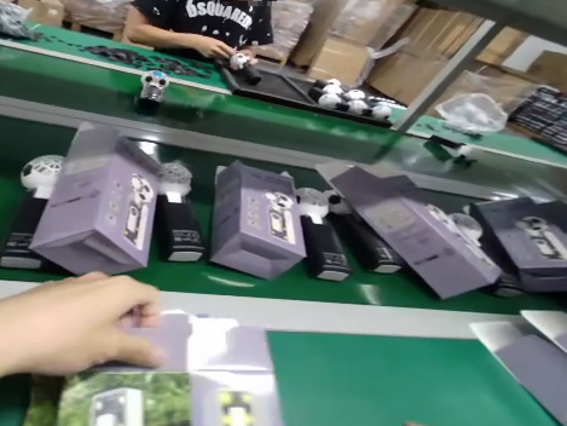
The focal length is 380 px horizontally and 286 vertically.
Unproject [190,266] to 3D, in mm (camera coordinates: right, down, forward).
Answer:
(-104, 77, 425)

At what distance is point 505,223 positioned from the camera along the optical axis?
2.415 feet

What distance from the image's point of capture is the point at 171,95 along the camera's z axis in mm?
1096

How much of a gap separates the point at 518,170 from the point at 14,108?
1504mm

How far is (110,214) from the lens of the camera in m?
0.307

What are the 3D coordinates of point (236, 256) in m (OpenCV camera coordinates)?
(-0.052, 0.060, 0.419)

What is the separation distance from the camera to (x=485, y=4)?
1.004m

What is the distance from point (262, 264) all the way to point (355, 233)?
17.8 cm

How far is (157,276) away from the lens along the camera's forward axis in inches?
16.57

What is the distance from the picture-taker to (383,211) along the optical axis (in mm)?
572

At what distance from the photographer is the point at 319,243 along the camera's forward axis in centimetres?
51.7

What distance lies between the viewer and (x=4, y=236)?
0.307 metres

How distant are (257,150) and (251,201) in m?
0.225

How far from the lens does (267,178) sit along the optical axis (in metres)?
0.529

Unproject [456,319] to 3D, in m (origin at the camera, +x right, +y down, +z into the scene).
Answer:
(0.188, 0.153, 0.526)
